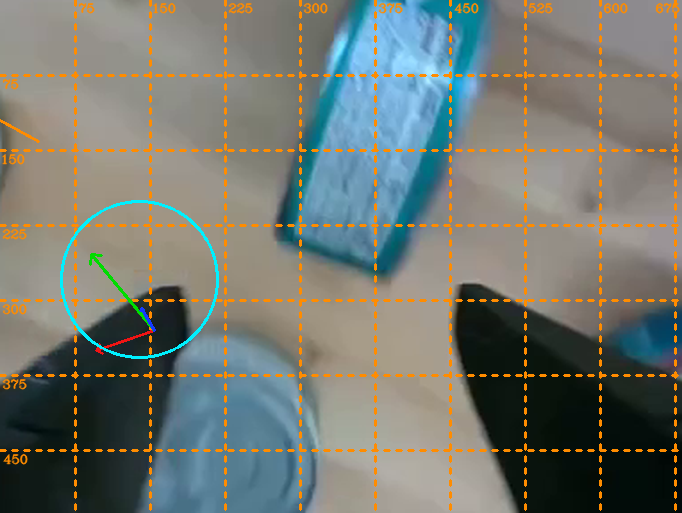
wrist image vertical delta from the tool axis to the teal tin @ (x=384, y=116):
up 3.2 centimetres
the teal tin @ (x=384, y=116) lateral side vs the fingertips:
right
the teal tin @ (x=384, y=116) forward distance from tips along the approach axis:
2.9 centimetres
